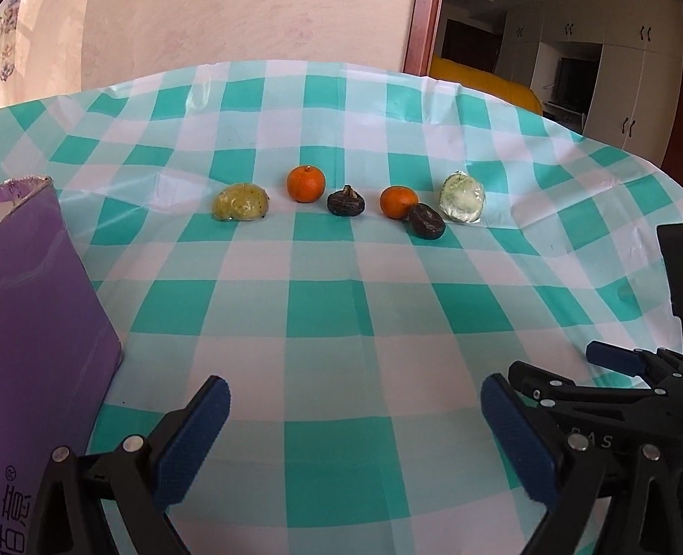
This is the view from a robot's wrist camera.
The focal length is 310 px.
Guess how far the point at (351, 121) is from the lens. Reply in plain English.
The point at (351, 121) lies at roughly 37.0 cm from the camera.
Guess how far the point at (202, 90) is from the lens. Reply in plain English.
The point at (202, 90) lies at roughly 34.3 cm from the camera.
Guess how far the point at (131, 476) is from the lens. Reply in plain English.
The point at (131, 476) lies at roughly 4.8 cm from the camera.
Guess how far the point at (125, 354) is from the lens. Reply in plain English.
The point at (125, 354) lies at roughly 15.9 cm from the camera.
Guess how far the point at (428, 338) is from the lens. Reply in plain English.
The point at (428, 338) lies at roughly 19.6 cm from the camera.
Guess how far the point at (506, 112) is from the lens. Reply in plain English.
The point at (506, 112) lies at roughly 38.6 cm from the camera.
